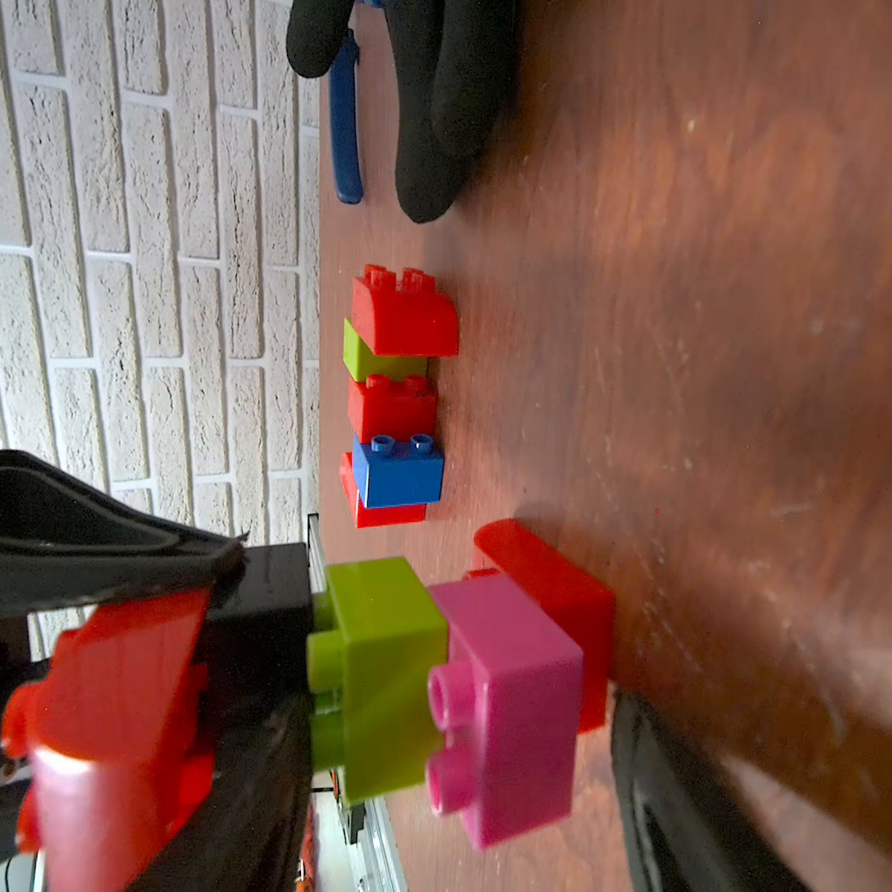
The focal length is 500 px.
Determine the left-right offset of the blue brick at (396, 469) from the fingertips.
Answer: left: 1.2 inches
distance left right from fingers to the lego at (505, 692)?
Answer: right: 0.2 inches
Question for the scene: gripper goes 10 inches ahead in its facing direction — is the blue brick at (396, 469) still beyond it? Answer yes or no.
Answer: no
